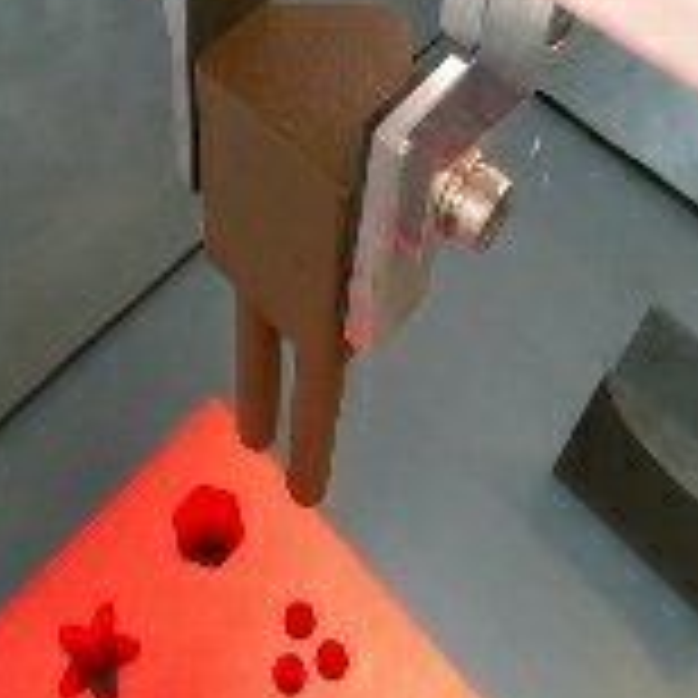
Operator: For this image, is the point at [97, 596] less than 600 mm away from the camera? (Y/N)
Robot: Y.
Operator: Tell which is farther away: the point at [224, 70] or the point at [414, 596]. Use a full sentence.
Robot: Depth comparison of the point at [224, 70] and the point at [414, 596]: the farther is the point at [414, 596].
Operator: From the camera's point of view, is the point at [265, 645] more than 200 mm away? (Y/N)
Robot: Y.
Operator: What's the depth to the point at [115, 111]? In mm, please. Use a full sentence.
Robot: From the lens, the point at [115, 111] is about 442 mm away.
